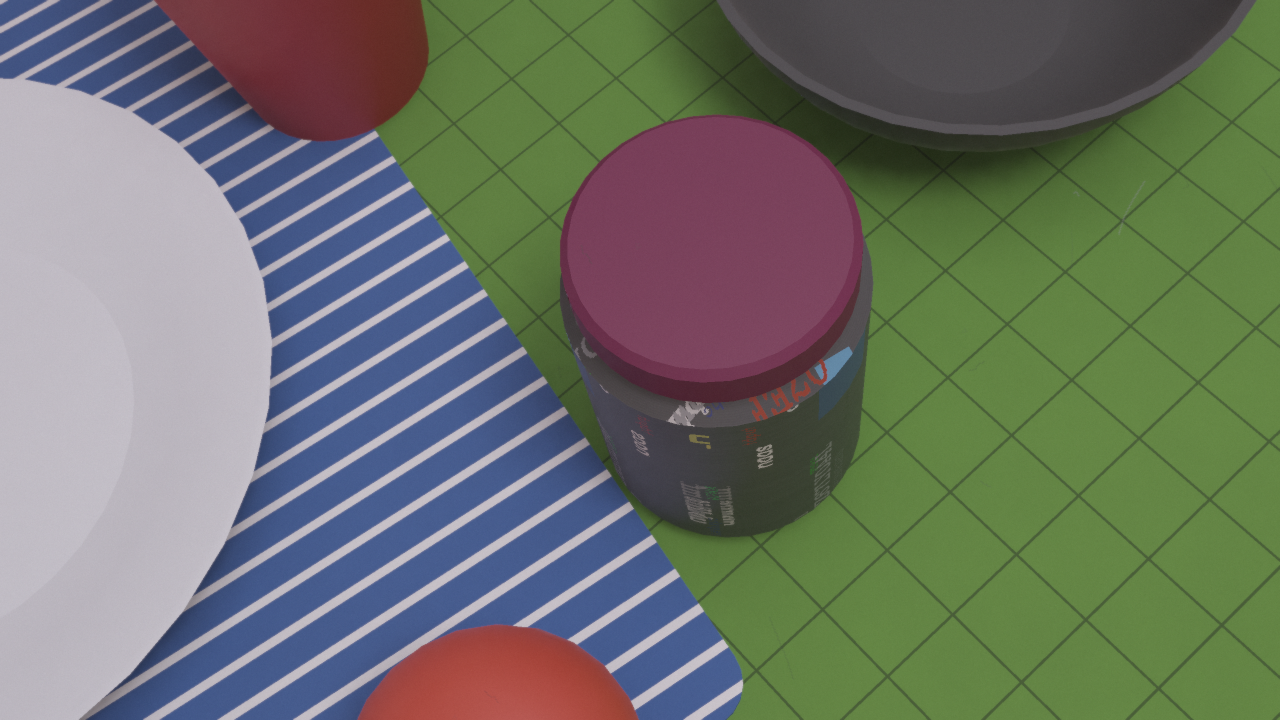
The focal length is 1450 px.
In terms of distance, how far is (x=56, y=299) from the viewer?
1.423 ft

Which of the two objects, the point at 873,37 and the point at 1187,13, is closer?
the point at 1187,13

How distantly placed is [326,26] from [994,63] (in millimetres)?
196

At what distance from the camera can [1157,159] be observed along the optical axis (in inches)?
16.55

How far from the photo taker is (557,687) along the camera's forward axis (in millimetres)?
316

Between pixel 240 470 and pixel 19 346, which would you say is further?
pixel 19 346

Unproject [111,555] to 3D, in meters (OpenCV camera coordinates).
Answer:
(-0.144, 0.053, 0.393)

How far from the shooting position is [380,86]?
435 millimetres

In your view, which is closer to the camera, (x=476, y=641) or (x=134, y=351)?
(x=476, y=641)

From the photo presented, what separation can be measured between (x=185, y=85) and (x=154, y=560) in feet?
0.543

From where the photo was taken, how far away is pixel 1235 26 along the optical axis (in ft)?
1.222

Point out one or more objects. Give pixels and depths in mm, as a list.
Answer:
- jar (720, 320): 297 mm

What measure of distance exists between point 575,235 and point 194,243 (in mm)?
160

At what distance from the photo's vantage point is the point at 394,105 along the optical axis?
449 millimetres

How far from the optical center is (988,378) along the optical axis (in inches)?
15.67

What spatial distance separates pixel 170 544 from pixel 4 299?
0.108 meters

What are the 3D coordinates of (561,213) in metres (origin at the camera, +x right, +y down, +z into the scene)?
(-0.024, -0.044, 0.434)

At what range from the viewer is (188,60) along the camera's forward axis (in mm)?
471
